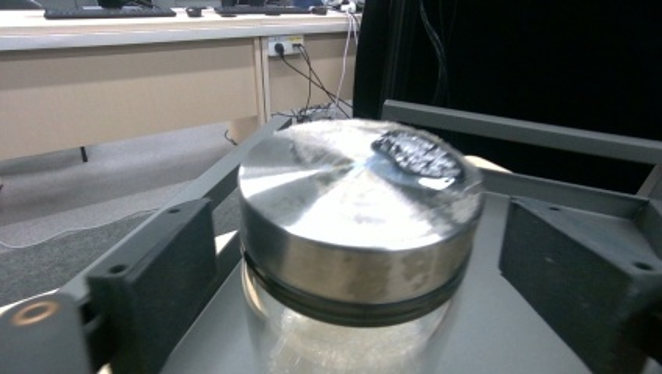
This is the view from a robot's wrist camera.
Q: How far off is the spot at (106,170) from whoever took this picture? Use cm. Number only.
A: 182.7
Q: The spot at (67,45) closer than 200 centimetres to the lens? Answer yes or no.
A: yes
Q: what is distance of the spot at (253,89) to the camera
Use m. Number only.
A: 1.743
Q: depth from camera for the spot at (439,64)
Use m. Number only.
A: 1.242
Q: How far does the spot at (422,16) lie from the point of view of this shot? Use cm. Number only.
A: 121.7
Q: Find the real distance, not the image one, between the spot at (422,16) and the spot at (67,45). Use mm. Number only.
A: 1295
